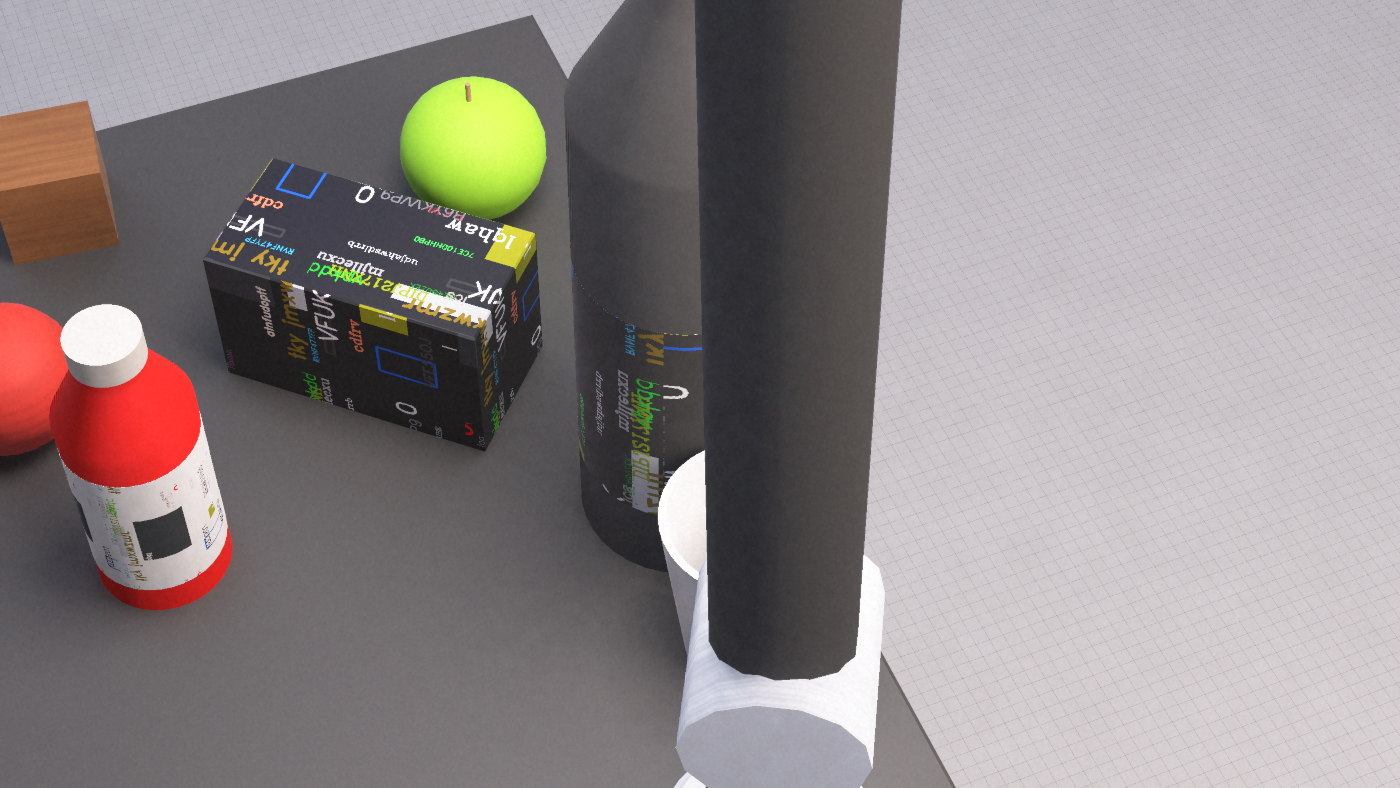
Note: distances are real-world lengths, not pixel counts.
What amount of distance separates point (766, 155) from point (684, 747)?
0.26 metres

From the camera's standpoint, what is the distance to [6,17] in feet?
6.86

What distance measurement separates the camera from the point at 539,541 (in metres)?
0.98

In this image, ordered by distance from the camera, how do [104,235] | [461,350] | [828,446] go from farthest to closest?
1. [104,235]
2. [461,350]
3. [828,446]

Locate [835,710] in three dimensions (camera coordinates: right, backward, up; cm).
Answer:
(4.3, -72.8, -10.0)

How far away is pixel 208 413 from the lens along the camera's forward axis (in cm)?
102.2

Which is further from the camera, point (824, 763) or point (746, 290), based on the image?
point (824, 763)

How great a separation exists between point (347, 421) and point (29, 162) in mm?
192

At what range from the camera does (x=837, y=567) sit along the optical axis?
689 mm

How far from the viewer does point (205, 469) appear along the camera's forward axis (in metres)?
0.92

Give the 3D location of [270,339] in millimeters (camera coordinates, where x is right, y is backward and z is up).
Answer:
(-187, -1004, 24)

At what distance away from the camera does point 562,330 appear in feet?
3.46

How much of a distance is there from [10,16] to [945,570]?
3.300ft

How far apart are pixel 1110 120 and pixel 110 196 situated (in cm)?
113.6

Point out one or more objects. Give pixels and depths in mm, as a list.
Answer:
- block (53, 184): 1044 mm

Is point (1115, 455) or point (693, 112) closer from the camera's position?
point (693, 112)

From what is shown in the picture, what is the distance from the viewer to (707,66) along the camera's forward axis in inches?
21.38

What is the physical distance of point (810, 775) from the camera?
2.468ft
